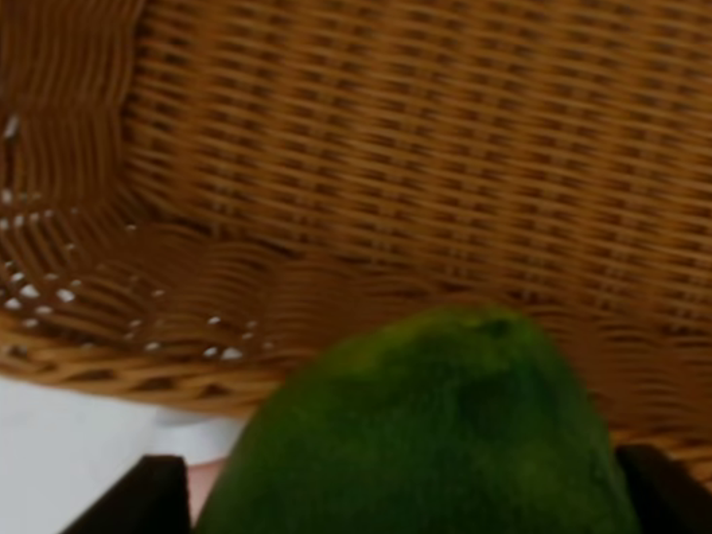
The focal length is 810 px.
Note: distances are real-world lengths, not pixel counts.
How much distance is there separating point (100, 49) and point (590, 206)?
0.151m

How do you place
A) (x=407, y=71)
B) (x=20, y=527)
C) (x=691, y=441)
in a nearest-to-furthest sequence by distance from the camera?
(x=20, y=527) → (x=691, y=441) → (x=407, y=71)

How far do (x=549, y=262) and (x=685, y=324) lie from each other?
0.047 m

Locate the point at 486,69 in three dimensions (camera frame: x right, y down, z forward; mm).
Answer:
(39, -59, 245)

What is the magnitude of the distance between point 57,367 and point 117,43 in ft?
0.324

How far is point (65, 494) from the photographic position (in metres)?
0.104

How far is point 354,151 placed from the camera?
247mm

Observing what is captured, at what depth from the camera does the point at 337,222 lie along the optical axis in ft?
0.822

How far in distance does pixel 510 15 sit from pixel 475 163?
0.044m

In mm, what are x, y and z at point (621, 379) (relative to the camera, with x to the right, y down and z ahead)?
(74, 32, 225)

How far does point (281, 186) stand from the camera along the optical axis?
247mm

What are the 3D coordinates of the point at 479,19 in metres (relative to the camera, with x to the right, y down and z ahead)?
(0.037, -0.073, 0.243)

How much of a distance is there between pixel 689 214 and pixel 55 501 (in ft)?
0.697

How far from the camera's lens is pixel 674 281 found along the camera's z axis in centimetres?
25.5

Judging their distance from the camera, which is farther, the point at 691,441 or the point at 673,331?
the point at 673,331

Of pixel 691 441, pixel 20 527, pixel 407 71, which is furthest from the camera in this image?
pixel 407 71

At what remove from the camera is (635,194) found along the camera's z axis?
0.827ft

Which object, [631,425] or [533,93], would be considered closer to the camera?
[631,425]

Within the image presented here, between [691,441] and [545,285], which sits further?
[545,285]

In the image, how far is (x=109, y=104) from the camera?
0.236 meters

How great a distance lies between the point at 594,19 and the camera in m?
0.244

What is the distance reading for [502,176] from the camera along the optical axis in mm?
251

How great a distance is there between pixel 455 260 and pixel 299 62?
76 mm
